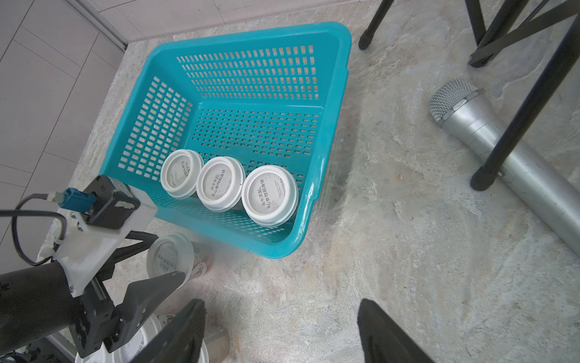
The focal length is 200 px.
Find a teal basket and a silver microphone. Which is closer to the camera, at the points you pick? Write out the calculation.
Teal basket: at (240, 96), depth ≈ 38.4 cm
Silver microphone: at (462, 110), depth ≈ 23.0 cm
Depths: 23.0 < 38.4
Closer: silver microphone
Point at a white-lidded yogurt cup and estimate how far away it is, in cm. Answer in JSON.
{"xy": [270, 188], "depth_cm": 25.6}
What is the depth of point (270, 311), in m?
0.290
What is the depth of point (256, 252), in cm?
20.5
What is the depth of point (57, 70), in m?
0.576
